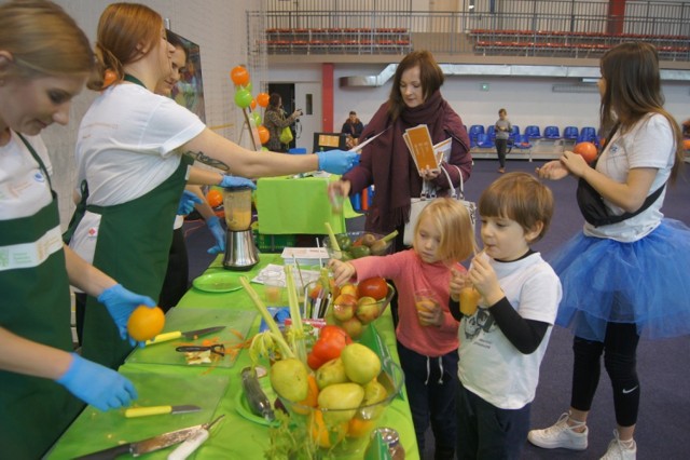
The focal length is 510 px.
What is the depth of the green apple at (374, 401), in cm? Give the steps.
Edges: (381, 383), (362, 418)
Real size ≈ 6.9 cm
Size in pixels = sqrt((381 - 362)^2 + (418 - 383)^2) = 40 px
Distance = focal length * real size / size in pixels = 510 * 6.9 / 40 = 88.0 cm
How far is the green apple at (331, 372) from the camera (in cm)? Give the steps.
Edges: (315, 378), (344, 369)
Real size ≈ 5.5 cm
Size in pixels = sqrt((344 - 315)^2 + (378 - 369)^2) = 30 px
Distance = focal length * real size / size in pixels = 510 * 5.5 / 30 = 93.5 cm
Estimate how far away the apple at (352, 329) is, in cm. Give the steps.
Edges: (341, 320), (358, 337)
Real size ≈ 6.6 cm
Size in pixels = sqrt((358 - 341)^2 + (337 - 320)^2) = 24 px
Distance = focal length * real size / size in pixels = 510 * 6.6 / 24 = 140.2 cm
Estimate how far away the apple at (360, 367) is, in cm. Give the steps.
Edges: (360, 344), (360, 385)
Real size ≈ 7.2 cm
Size in pixels = 385 - 344 = 41 px
Distance = focal length * real size / size in pixels = 510 * 7.2 / 41 = 89.6 cm
